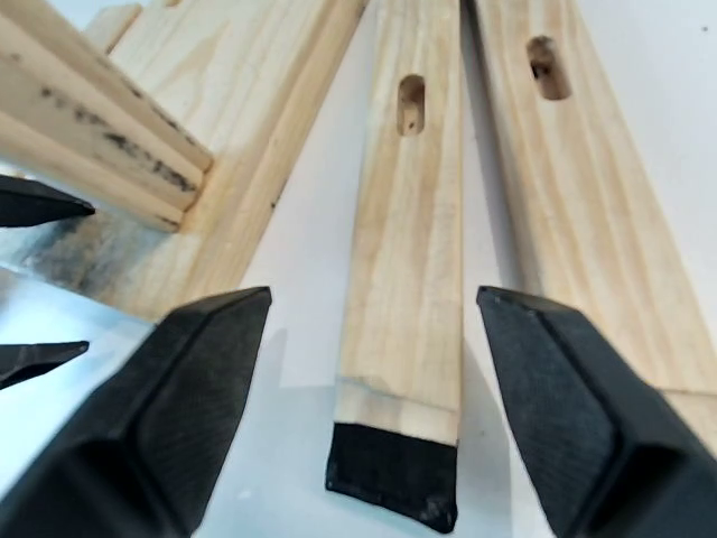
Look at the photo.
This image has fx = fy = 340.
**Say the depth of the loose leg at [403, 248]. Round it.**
Approximately 12cm.

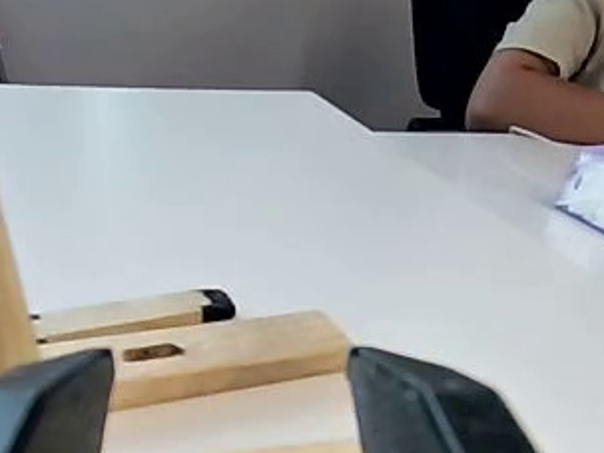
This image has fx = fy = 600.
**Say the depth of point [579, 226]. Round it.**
Approximately 60cm.

